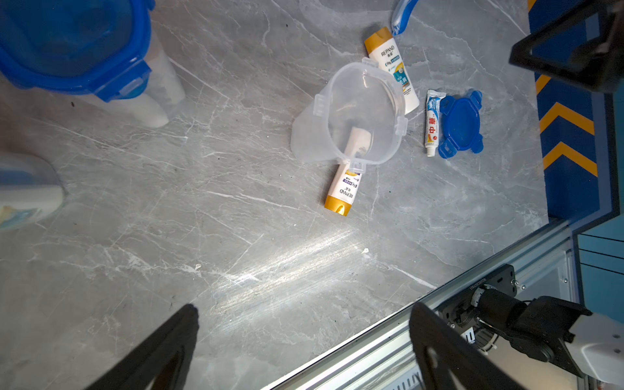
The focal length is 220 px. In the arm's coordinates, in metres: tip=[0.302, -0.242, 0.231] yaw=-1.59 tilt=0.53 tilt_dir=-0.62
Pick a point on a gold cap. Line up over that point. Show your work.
Gold cap: at (382, 35)
Spot straight below the gripper: (256, 225)
Offset right in the image ≈ 0.179 m
Offset up in the image ≈ 0.251 m
Image right, in the arm's axes = (cos(yaw), sin(yaw)) = (cos(-1.59), sin(-1.59)) = (-0.019, -1.000)
Image up, in the arm's axes = (-sin(yaw), cos(yaw)) = (1.000, -0.019)
Move = offset right × image right + offset up × image up = 0.179 × (-0.019, -1.000) + 0.251 × (1.000, -0.019) = (0.248, -0.184) m
Goal = tip + move = (0.302, -0.242) + (0.248, -0.184) = (0.550, -0.426) m
Distance to move = √(0.248² + (-0.184)²) = 0.309 m
Lined up to begin with (within 0.02 m)? 0.309 ≥ 0.02, so no
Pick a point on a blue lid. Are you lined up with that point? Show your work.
Blue lid: at (458, 110)
Spot straight below the gripper: (256, 225)
Offset right in the image ≈ 0.346 m
Offset up in the image ≈ 0.170 m
Image right, in the arm's axes = (cos(yaw), sin(yaw)) = (cos(-1.59), sin(-1.59)) = (-0.019, -1.000)
Image up, in the arm's axes = (-sin(yaw), cos(yaw)) = (1.000, -0.019)
Move = offset right × image right + offset up × image up = 0.346 × (-0.019, -1.000) + 0.170 × (1.000, -0.019) = (0.163, -0.349) m
Goal = tip + move = (0.302, -0.242) + (0.163, -0.349) = (0.465, -0.591) m
Distance to move = √(0.163² + (-0.349)²) = 0.385 m
Lined up (within 0.02 m)? 0.385 ≥ 0.02, so no
